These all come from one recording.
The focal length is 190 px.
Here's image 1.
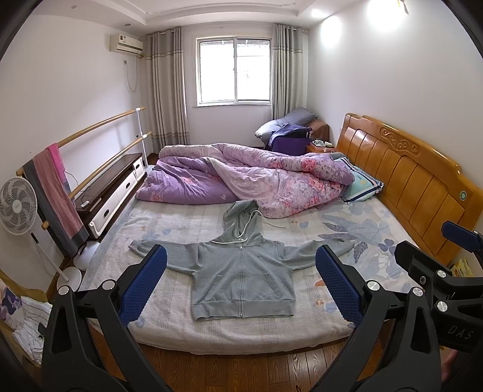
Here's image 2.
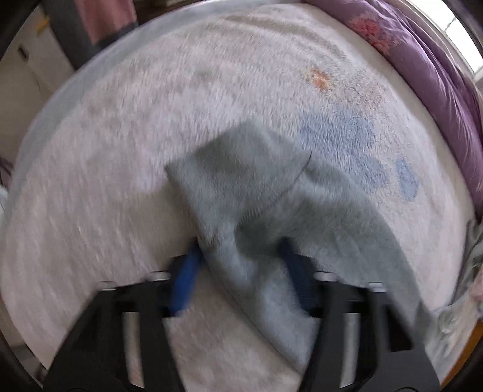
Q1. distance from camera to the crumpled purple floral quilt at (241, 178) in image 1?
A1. I'd say 1.3 m.

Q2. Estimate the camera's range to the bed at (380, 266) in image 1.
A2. It's roughly 0.8 m from the lens.

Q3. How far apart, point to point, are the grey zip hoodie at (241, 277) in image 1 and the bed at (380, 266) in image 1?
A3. Somewhere around 0.8 m.

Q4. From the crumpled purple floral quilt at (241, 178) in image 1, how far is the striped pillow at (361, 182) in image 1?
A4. It's about 1.0 m.

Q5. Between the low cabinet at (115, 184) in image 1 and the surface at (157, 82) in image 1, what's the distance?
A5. About 2.3 m, straight-line.

